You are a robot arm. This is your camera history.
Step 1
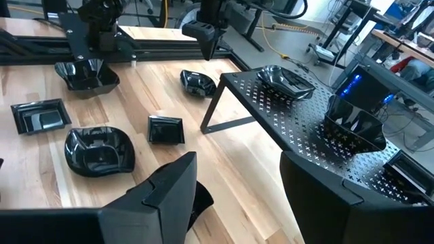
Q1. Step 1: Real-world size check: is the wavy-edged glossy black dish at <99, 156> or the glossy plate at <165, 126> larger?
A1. the wavy-edged glossy black dish

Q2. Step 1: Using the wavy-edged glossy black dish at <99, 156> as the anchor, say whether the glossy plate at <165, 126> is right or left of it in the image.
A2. right

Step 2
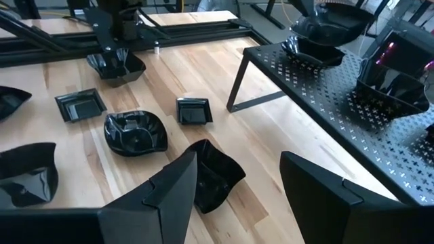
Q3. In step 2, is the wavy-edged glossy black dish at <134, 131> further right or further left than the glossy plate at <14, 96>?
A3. right

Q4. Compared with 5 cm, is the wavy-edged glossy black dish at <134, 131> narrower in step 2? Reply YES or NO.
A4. NO

